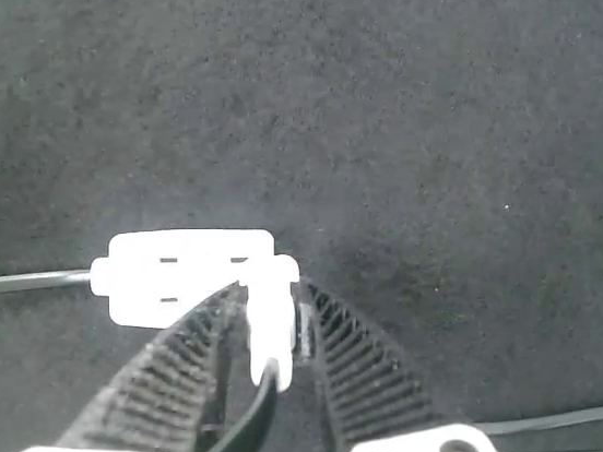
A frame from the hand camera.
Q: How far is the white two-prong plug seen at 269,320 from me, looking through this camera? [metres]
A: The depth is 0.119 metres.
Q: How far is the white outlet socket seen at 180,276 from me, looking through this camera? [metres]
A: The depth is 0.142 metres.
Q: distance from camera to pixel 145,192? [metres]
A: It's roughly 0.168 metres from the lens.
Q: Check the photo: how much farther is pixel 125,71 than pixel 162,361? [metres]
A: Roughly 0.074 metres farther from the camera.
